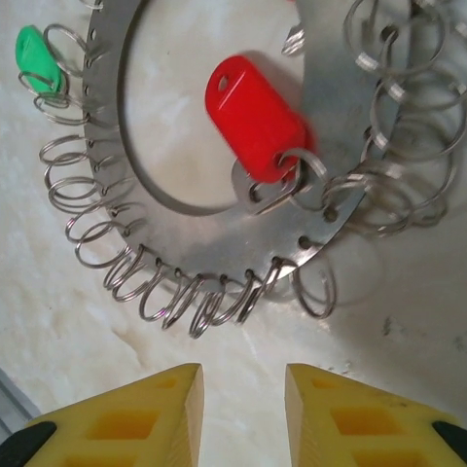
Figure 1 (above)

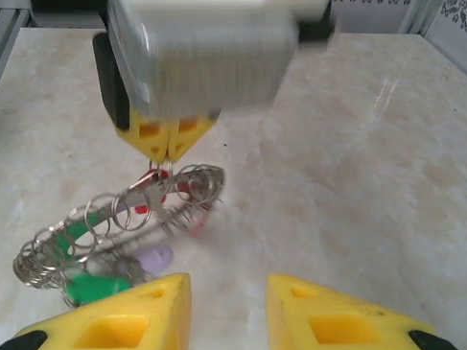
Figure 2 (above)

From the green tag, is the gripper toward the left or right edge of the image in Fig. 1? Right.
